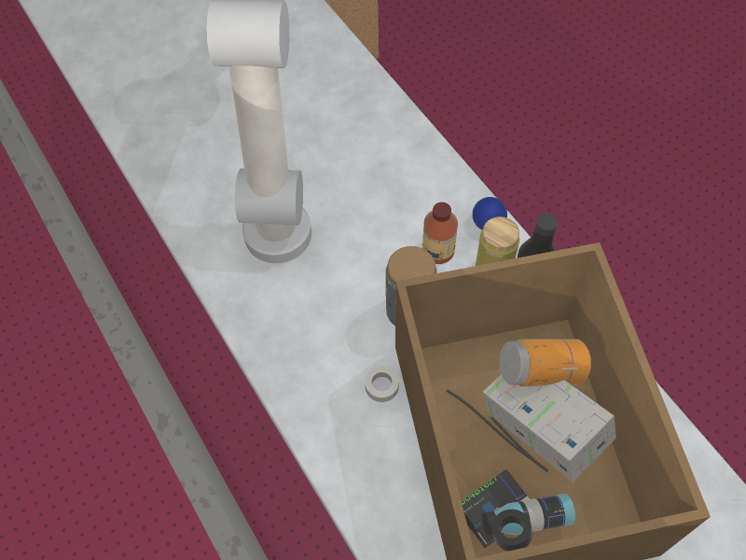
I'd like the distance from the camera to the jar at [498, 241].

Somewhere near 1.34 m.

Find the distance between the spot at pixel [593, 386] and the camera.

Roughly 1.33 m.

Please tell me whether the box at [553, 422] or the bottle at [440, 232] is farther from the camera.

The bottle is more distant.

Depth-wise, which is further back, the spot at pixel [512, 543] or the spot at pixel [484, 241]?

The spot at pixel [484, 241] is further away.

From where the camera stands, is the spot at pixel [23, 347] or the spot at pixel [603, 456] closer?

Closer: the spot at pixel [603, 456]

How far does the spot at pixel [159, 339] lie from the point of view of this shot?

Depth: 2.18 m.

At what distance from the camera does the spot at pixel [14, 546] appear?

Estimated at 1.93 m.

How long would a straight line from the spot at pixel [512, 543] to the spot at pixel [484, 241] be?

Around 0.47 m.

